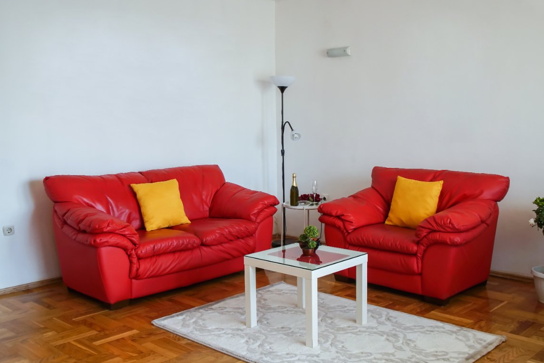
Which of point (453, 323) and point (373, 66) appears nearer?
point (453, 323)

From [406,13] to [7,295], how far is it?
14.2 ft

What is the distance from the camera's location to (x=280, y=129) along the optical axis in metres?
6.43

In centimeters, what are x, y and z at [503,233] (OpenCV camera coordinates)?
(200, 45, 468)

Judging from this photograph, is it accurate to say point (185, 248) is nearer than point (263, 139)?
Yes

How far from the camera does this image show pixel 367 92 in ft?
18.2

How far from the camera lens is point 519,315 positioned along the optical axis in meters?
3.71

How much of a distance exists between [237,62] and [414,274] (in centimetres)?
318

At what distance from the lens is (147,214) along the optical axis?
461 cm

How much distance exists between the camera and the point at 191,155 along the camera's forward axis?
18.6ft

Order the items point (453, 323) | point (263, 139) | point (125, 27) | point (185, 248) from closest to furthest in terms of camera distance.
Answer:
point (453, 323) < point (185, 248) < point (125, 27) < point (263, 139)

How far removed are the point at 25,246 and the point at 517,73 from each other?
4.36m

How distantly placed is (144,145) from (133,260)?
160 cm

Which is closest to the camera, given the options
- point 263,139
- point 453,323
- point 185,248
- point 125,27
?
point 453,323

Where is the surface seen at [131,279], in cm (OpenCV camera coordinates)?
(-104, 73, 403)

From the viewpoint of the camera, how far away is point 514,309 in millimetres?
3836

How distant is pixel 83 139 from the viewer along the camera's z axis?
15.9 ft

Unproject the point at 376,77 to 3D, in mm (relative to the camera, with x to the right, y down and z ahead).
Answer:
(1053, -1046, 5472)

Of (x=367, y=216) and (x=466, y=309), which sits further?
(x=367, y=216)

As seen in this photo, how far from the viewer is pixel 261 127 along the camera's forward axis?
6340 millimetres

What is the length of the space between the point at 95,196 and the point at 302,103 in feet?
8.76

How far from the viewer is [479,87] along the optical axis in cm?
474

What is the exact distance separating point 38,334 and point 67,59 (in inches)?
93.4
